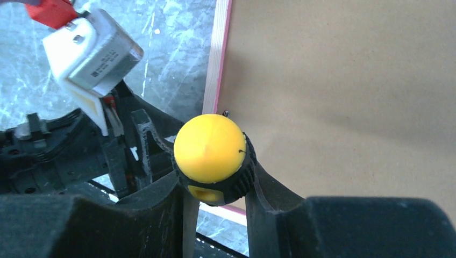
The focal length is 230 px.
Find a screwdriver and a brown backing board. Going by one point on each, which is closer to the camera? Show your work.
Screwdriver: pixel (214, 152), depth ~ 7.7 cm
Brown backing board: pixel (337, 88), depth ~ 22.7 cm
Comparison: 7.7 < 22.7
Closer to the camera: screwdriver
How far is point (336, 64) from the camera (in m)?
0.223
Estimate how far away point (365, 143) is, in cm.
22.8
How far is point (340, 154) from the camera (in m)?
0.238
